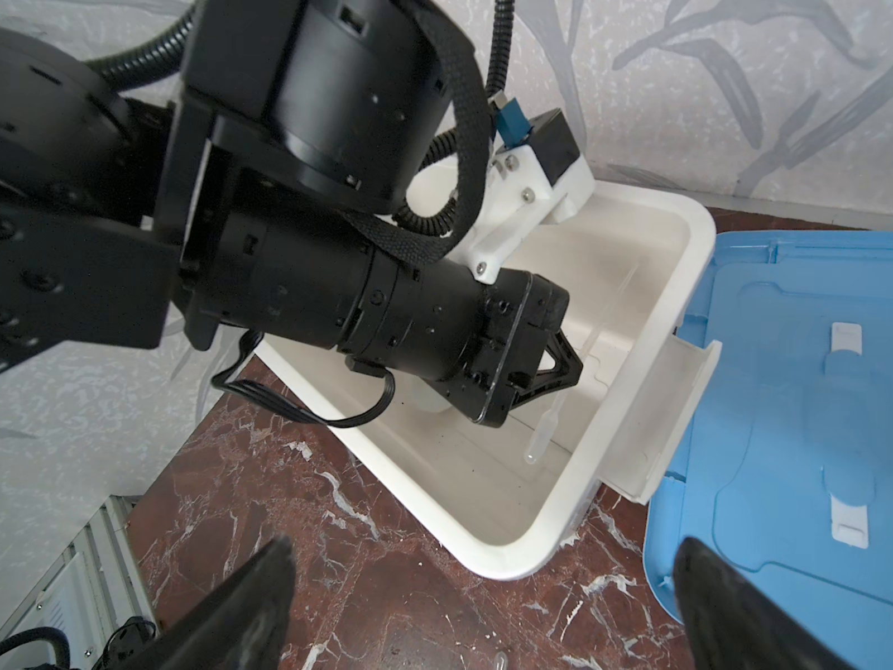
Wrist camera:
[request] The blue lid located at (848, 473) - right of the hand or not?
[reply] Yep.
[request] How much more forward travel do the fingers need to be level with the blue lid located at (848, 473), in m?
[reply] ~0.138 meters.
